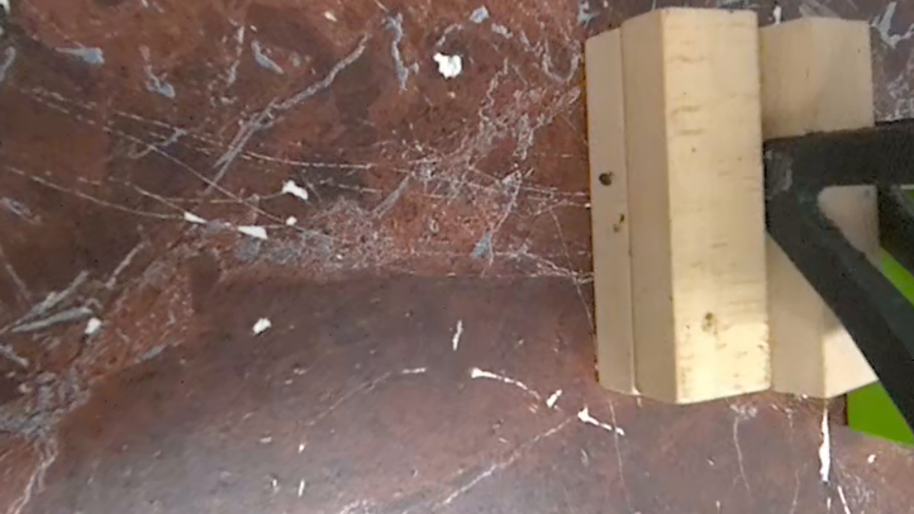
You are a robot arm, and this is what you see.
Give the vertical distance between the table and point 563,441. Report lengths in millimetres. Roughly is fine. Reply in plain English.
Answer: It's 0 millimeters up.
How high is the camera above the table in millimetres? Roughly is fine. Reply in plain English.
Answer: The camera is at 167 millimeters.
